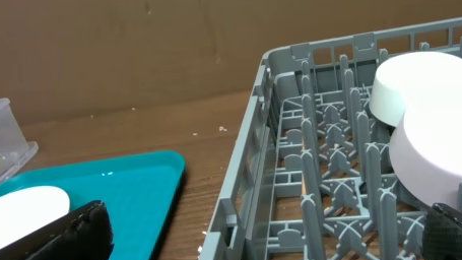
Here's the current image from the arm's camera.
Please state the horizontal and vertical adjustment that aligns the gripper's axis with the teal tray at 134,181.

0.180 metres left, 0.215 metres down

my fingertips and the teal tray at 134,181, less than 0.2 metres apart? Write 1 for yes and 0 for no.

0

